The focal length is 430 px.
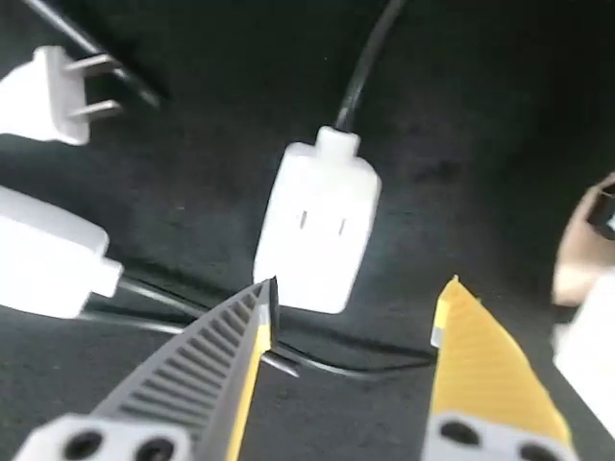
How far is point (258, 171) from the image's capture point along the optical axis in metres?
0.15

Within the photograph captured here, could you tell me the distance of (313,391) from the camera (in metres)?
0.19

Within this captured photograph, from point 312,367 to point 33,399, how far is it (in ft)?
0.40

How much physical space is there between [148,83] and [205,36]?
2.3 cm

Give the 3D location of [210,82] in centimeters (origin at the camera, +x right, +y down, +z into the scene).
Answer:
(-3.0, -4.7, 13.5)

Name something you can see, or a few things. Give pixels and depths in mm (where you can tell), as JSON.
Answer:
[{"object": "white outlet socket", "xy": [317, 226]}, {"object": "loose two-prong plug", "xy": [48, 96], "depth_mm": 129}]

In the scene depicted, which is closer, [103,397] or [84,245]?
[84,245]

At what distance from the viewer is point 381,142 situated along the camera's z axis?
0.14 m

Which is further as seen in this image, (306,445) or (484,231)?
(306,445)

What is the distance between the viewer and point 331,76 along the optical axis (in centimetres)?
13.5

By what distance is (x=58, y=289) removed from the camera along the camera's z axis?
14.2 centimetres

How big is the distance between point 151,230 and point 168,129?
38 mm

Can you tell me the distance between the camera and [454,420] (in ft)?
0.25

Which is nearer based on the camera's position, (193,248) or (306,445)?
(193,248)

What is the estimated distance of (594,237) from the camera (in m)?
0.16

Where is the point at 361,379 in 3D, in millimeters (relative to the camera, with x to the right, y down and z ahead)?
(24, 64, 188)

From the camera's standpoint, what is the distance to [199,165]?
0.477 feet

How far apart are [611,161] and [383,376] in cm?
11.8
